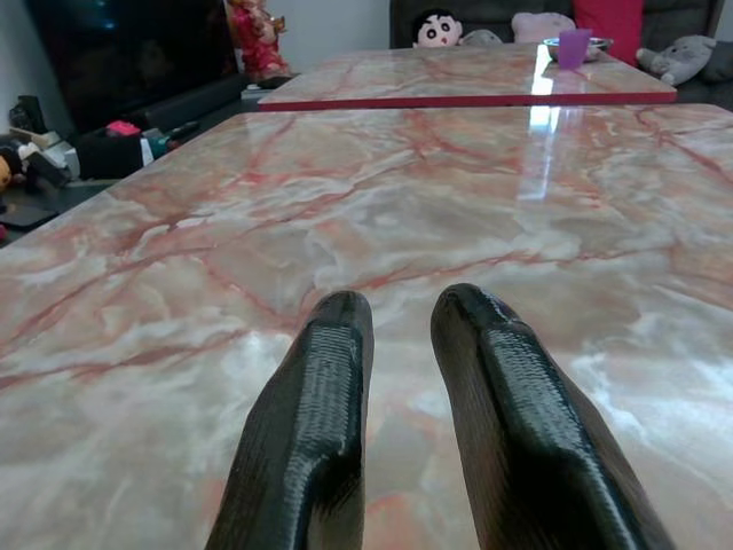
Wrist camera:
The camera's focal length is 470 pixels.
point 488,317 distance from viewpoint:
8 centimetres
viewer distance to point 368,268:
37 centimetres
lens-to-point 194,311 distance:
34 centimetres
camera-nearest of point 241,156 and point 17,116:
point 241,156
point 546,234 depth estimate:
40 centimetres
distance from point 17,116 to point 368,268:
124 centimetres
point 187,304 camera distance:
35 centimetres
